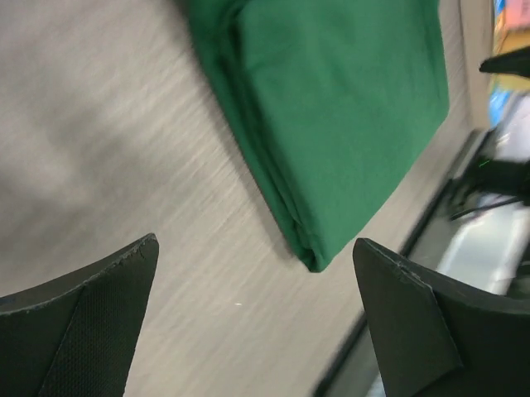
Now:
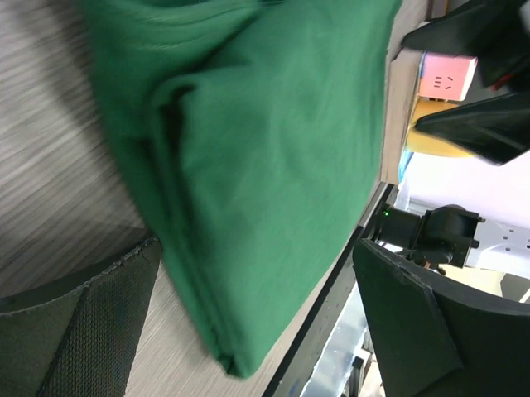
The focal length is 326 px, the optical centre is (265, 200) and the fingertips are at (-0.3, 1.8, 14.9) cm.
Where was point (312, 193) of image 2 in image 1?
[365, 108]
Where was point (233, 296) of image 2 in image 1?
[295, 173]
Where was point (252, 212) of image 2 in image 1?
[307, 114]
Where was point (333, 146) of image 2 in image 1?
[383, 68]
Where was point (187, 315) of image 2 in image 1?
[271, 212]
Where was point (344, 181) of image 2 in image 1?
[402, 103]
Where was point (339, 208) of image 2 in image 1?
[398, 127]
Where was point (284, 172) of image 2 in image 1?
[332, 84]
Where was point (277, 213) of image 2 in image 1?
[331, 121]
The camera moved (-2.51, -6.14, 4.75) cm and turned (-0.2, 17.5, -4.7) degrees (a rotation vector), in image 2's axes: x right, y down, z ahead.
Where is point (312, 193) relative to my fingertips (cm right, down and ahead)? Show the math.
Match in image 1: (365, 108)
Lens distortion: small
Corrected for the turn = (365, 108) rotated by (0.2, -17.5, 4.7) degrees = (269, 115)
Disparity in y = 115 - 193 = -78 px
Pixels from centre = 115 - 200 = -85 px
Depth = (focal length * move down - pixels from centre * move ahead) / disparity = (326 * (-6.14) - (-85) * 4.75) / (-78) = (-2001.64 - (-403.75)) / (-78) = -1597.89 / (-78) = 20.5 cm
Right of the camera = (x - centre x) * depth / focal length = (312 - 265) * 20.5 / 326 = 3.0 cm
Down from the camera = (y - centre y) * depth / focal length = (193 - 200) * 20.5 / 326 = -0.4 cm
Offset = (right, down, depth) - fingertips = (3.0, -0.4, 20.5) - (-0.3, 1.8, 14.9) = (3.3, -2.2, 5.6) cm
Between the fingers? no
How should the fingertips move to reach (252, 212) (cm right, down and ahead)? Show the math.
Match in image 1: (307, 114)
Lens distortion: small
Corrected for the turn = (307, 114) rotated by (0.2, -17.5, 4.7) degrees = (214, 112)
Disparity in y = 112 - 212 = -100 px
Pixels from centre = 112 - 200 = -88 px
Depth = (focal length * move down - pixels from centre * move ahead) / disparity = (326 * (-6.14) - (-88) * 4.75) / (-100) = (-2001.64 - (-418)) / (-100) = -1583.64 / (-100) = 15.8 cm
Right of the camera = (x - centre x) * depth / focal length = (252 - 265) * 15.8 / 326 = -0.6 cm
Down from the camera = (y - centre y) * depth / focal length = (212 - 200) * 15.8 / 326 = 0.6 cm
Offset = (right, down, depth) - fingertips = (-0.6, 0.6, 15.8) - (-0.3, 1.8, 14.9) = (-0.3, -1.2, 0.9) cm
Between the fingers? no
